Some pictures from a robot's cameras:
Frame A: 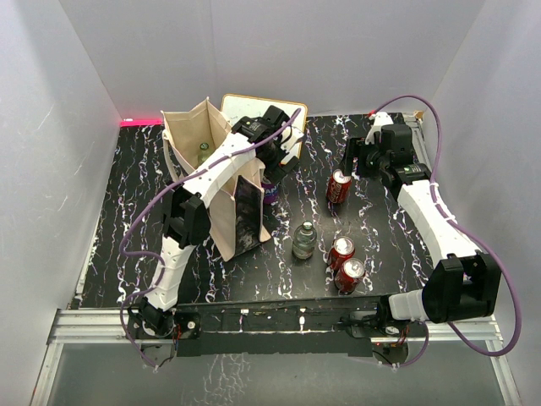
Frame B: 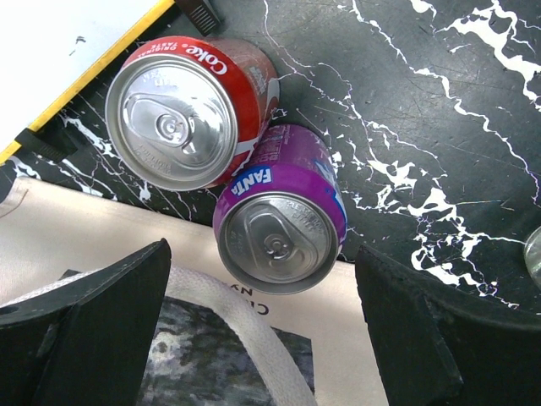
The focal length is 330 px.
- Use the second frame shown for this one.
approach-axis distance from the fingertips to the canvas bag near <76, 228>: 0.07 m
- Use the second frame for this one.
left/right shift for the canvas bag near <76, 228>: left 0.15 m
